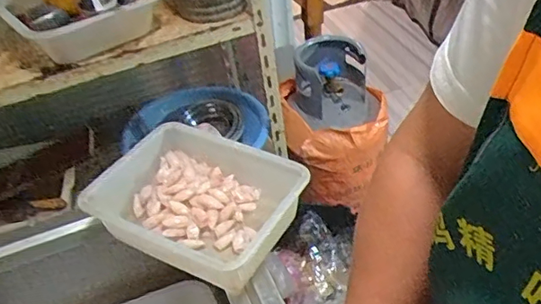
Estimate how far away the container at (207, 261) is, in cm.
79.1
